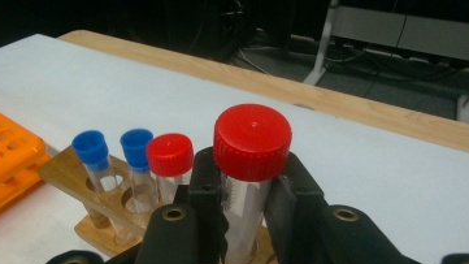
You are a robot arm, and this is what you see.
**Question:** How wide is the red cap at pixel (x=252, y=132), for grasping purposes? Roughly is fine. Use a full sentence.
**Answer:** A gripper closing on the red cap at pixel (x=252, y=132) needs an opening of about 2 cm.

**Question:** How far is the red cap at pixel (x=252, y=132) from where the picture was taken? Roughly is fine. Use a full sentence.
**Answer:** The picture puts the red cap at pixel (x=252, y=132) at a depth of 8 cm.

